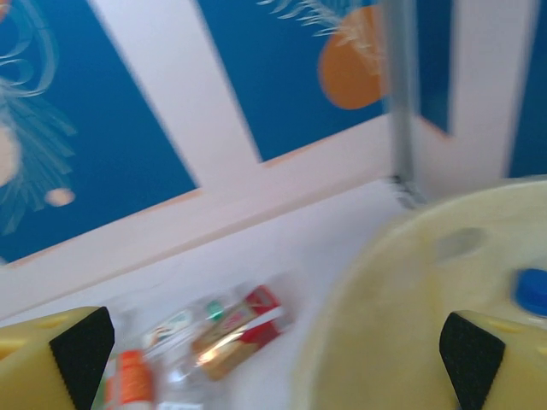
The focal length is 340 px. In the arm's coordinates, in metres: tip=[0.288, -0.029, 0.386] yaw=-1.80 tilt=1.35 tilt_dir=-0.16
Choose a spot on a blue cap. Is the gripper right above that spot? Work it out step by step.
Blue cap: at (532, 290)
Going straight down, the gripper lands: below the image
Gap right in the image ≈ 0.135 m
Gap up in the image ≈ 0.086 m
Image right, in the arm's axes = (cos(yaw), sin(yaw)) = (cos(-1.80), sin(-1.80)) = (-0.227, -0.974)
Image up, in the arm's axes = (-sin(yaw), cos(yaw)) = (0.974, -0.227)
Move = gap right * image right + gap up * image up = 0.135 * (-0.227, -0.974) + 0.086 * (0.974, -0.227) = (0.053, -0.151) m
New position = tip + move = (0.288, -0.029) + (0.053, -0.151) = (0.341, -0.180) m
Distance to move = sqrt(0.053^2 + (-0.151)^2) = 0.160 m
Lined up (within 0.02 m)? 0.160 >= 0.02, so no
